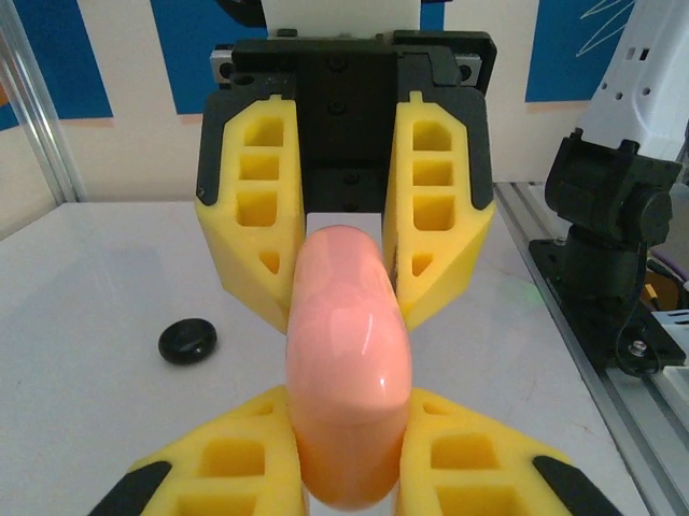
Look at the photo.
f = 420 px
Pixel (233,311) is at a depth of 0.422 meters.
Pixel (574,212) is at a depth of 0.352 meters.
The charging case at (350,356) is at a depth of 0.065 meters.
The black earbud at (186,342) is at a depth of 0.357 meters.
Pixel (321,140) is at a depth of 0.153 meters.
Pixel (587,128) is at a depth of 0.339 meters.
